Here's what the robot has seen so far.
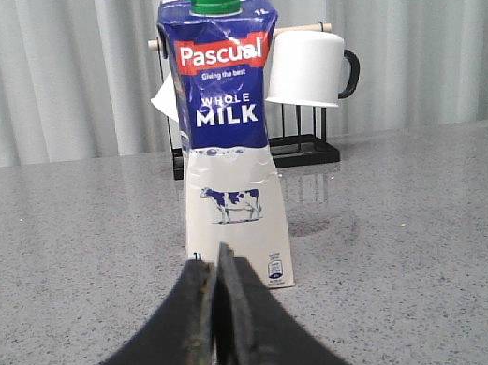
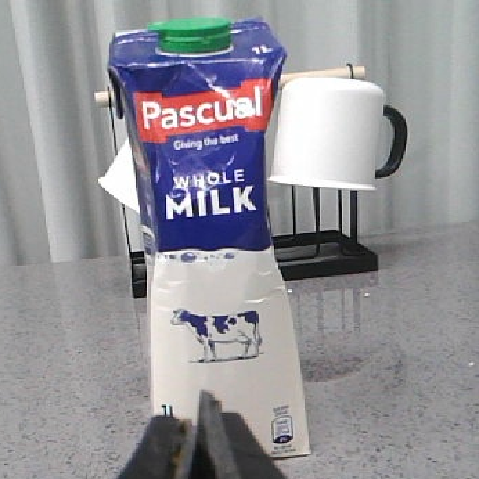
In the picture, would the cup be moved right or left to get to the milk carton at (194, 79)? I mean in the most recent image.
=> Left
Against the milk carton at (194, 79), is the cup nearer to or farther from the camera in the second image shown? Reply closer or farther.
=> Farther
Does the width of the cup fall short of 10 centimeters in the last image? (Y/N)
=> Y
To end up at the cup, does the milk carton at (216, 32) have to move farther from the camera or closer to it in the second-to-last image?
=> Farther
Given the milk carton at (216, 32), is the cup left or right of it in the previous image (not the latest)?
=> Right
